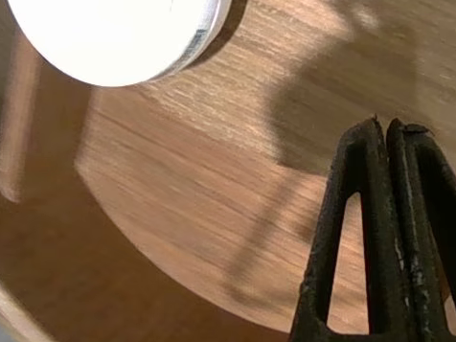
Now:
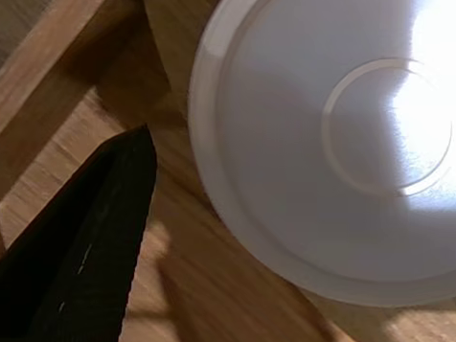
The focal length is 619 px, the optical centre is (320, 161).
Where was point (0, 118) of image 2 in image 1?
[29, 89]
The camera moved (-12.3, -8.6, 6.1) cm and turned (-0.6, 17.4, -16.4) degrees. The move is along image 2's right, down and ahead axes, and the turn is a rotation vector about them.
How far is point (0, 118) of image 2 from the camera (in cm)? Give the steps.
Same point in image 1: (29, 89)
Lens distortion: small
Corrected for the turn = (29, 89) rotated by (0.6, -17.4, 16.4) degrees = (-202, -62)
Shift in x = -202 - 0 = -202 px
Pixels from centre = -202 - 320 = -522 px
Depth = (focal length * move right - pixels from centre * move ahead) / shift = (619 * (-12.3) - (-522) * 6.1) / (-202) = (-7613.7 - (-3184.2)) / (-202) = -4429.5 / (-202) = 21.9 cm
